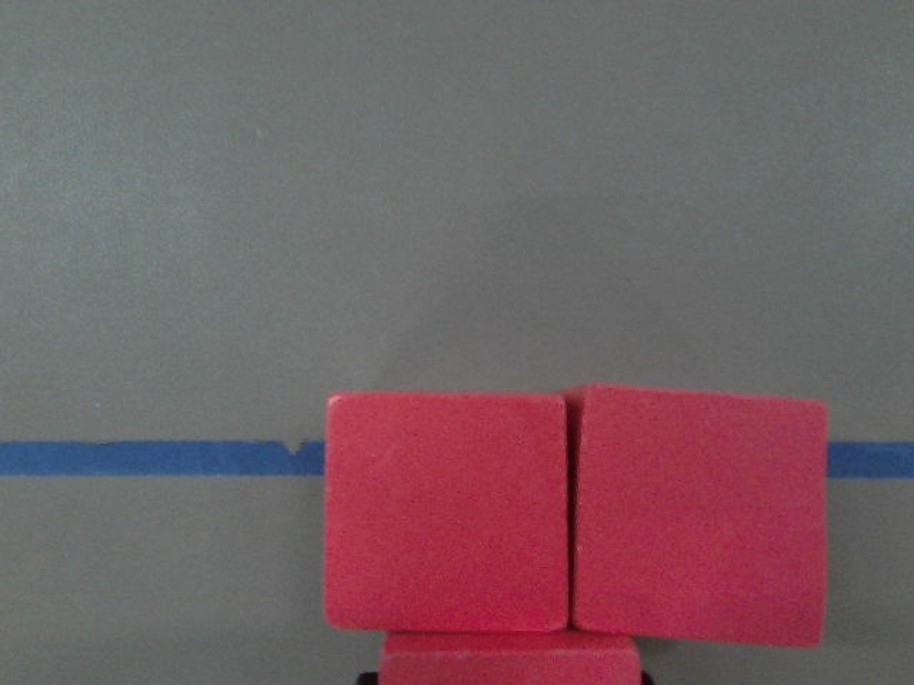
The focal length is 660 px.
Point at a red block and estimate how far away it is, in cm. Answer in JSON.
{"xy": [566, 657], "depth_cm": 13.4}
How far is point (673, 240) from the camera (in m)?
0.190
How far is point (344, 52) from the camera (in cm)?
19.7
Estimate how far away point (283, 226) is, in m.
0.194
